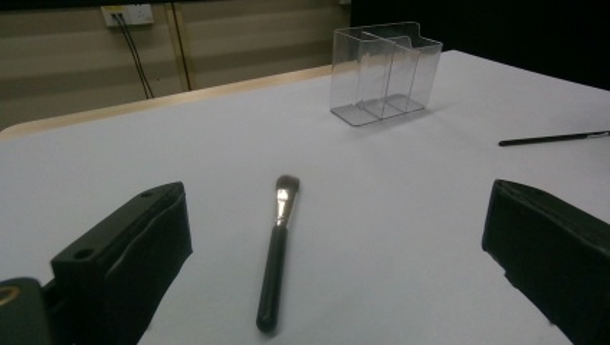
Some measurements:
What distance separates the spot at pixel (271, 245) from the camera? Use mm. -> approximately 216 mm
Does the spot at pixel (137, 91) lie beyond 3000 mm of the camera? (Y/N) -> N
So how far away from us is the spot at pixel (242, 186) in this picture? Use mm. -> approximately 281 mm
